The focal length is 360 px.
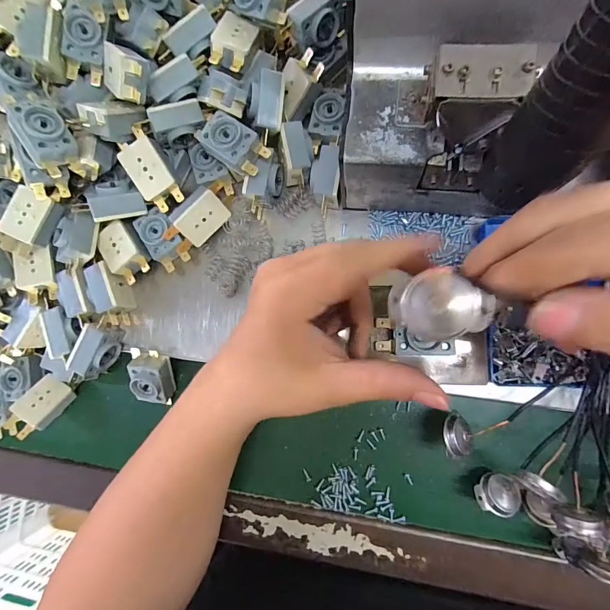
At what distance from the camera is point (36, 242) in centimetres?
26.4

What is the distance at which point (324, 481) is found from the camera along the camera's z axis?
279mm

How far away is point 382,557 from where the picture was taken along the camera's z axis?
0.267 meters

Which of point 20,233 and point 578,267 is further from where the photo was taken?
point 20,233

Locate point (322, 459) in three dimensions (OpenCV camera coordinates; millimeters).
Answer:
(14, 120, 280)

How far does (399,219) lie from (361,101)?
9.1 centimetres

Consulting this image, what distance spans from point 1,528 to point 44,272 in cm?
116.8

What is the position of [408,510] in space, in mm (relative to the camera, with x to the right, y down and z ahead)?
(78, 154, 270)

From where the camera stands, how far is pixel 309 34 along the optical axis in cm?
25.2

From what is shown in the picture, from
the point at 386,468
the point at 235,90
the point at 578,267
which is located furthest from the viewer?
the point at 386,468

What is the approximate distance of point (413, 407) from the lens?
27.5 centimetres

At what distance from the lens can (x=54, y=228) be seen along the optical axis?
267mm

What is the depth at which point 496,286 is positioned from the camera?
130 mm

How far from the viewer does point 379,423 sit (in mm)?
277

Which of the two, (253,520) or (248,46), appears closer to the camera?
(248,46)

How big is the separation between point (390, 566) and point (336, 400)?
171mm

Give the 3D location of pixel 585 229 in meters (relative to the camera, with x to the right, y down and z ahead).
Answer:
(0.091, -0.024, 0.117)

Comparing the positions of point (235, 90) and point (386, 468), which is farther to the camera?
point (386, 468)

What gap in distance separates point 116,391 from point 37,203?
0.162 metres

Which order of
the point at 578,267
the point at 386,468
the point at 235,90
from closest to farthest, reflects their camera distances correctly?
1. the point at 578,267
2. the point at 235,90
3. the point at 386,468

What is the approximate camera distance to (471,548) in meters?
0.263

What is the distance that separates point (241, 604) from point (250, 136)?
0.329m
